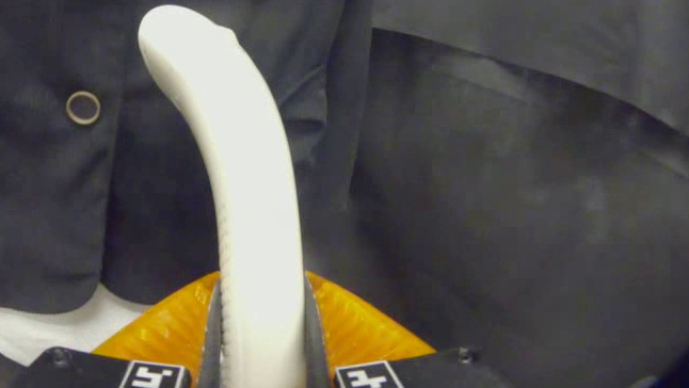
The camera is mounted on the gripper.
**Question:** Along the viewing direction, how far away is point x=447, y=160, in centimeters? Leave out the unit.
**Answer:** 45.5

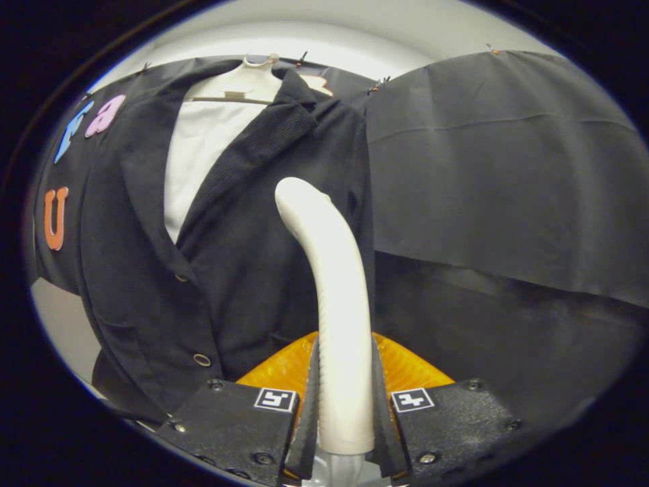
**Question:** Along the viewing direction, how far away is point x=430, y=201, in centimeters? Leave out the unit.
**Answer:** 42.1

